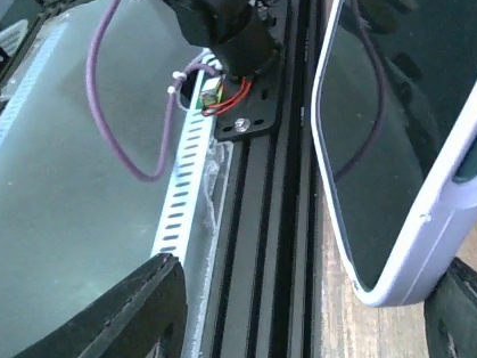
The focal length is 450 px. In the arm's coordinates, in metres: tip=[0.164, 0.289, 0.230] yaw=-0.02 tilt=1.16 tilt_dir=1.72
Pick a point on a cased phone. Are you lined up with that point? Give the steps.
Cased phone: at (437, 64)
Where the gripper would land if it went straight down: below the image
Offset right in the image ≈ 0.037 m
Offset up in the image ≈ 0.025 m
Image right, in the arm's axes = (cos(yaw), sin(yaw)) = (cos(-0.02), sin(-0.02)) = (1.000, -0.020)
Image up, in the arm's axes = (-sin(yaw), cos(yaw)) = (0.020, 1.000)
Move = offset right · image right + offset up · image up = 0.037 · (1.000, -0.020) + 0.025 · (0.020, 1.000) = (0.037, 0.024) m
New position = tip + move = (0.164, 0.289) + (0.037, 0.024) = (0.201, 0.313) m
Length of the move = √(0.037² + 0.024²) = 0.044 m
Lined up (within 0.02 m)? 0.044 ≥ 0.02, so no
